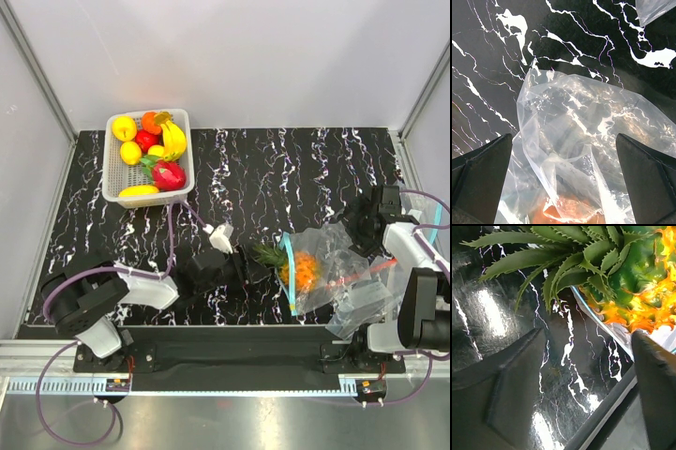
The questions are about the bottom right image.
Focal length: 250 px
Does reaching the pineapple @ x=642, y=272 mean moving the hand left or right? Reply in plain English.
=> From the hand's current position, the pineapple @ x=642, y=272 is to the right.
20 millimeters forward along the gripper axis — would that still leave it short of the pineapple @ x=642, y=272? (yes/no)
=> Yes.
